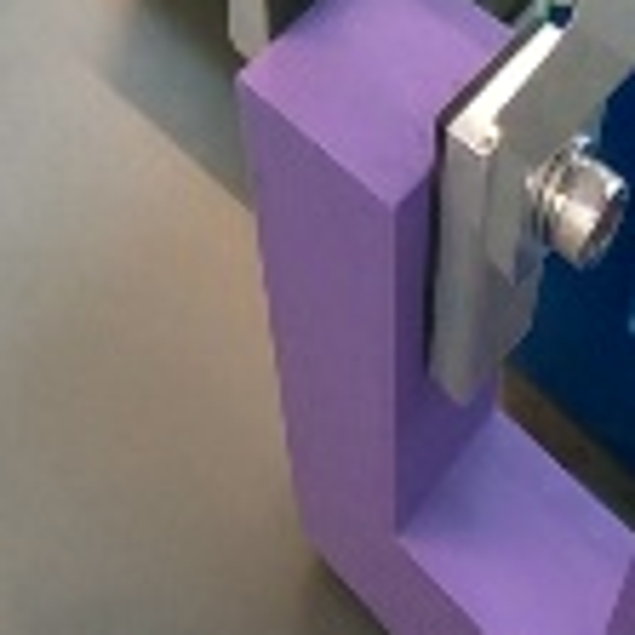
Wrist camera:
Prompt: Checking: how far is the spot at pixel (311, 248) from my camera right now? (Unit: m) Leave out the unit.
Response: 0.139

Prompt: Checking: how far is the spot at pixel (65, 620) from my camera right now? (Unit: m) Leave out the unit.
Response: 0.206

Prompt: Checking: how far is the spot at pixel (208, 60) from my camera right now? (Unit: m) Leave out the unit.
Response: 0.292

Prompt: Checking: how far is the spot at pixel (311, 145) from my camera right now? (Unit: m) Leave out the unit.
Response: 0.125

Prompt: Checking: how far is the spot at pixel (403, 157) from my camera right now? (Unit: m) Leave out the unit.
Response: 0.121

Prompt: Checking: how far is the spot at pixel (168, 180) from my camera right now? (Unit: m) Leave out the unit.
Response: 0.270

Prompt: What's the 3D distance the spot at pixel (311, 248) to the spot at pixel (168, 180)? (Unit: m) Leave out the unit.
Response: 0.139

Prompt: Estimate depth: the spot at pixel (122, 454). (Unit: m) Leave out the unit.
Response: 0.227

